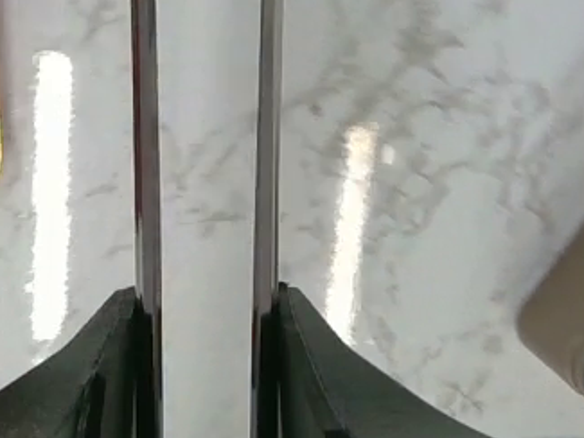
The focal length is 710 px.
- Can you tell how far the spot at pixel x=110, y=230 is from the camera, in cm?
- 36.9 cm
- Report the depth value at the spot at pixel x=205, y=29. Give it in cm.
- 35.0 cm
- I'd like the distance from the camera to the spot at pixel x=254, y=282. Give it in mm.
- 390 mm
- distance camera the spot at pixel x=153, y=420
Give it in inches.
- 5.1 in
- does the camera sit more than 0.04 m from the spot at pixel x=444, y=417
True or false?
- True
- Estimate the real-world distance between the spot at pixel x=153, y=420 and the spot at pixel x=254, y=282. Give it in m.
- 0.260 m
